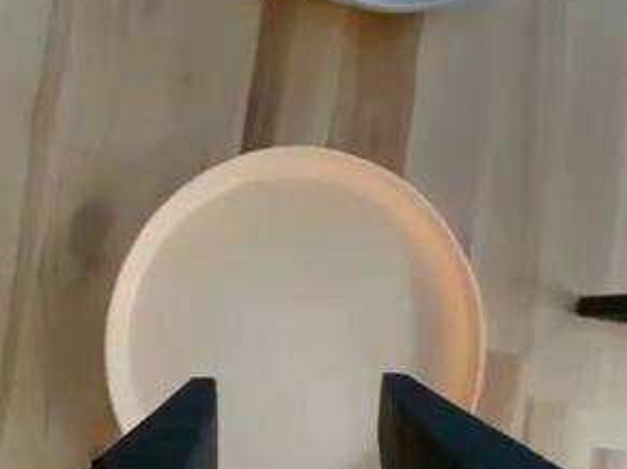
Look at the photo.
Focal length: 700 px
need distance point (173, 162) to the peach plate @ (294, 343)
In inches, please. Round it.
4

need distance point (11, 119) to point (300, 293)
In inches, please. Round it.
6

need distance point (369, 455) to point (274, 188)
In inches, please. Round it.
6

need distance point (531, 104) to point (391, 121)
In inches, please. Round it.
3

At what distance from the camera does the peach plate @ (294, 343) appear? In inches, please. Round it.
14

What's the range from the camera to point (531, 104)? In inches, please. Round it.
16

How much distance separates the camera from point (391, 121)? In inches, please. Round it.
15

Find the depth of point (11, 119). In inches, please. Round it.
12

